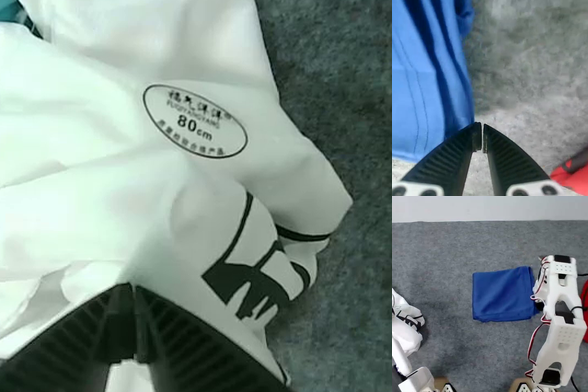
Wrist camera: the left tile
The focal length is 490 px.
[request] What is the distance between the camera and the white shirt at column 31, row 169? In m, please. A rough figure will do. Answer in JSON.
[reply] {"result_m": 0.14}
[request] Depth of the spot at column 255, row 107 from the viewer? In m, please. A rough figure will do. Answer in JSON.
[reply] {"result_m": 0.16}
[request] Kindly provide the distance between the white shirt at column 31, row 169 and the spot at column 195, row 375. In m, please. A rough figure will do. Answer in JSON.
[reply] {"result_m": 0.08}
[request] Which of the spot at column 372, row 35 or the spot at column 95, row 391 is the shorter distance from the camera? Answer in JSON.
[reply] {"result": "spot at column 95, row 391"}
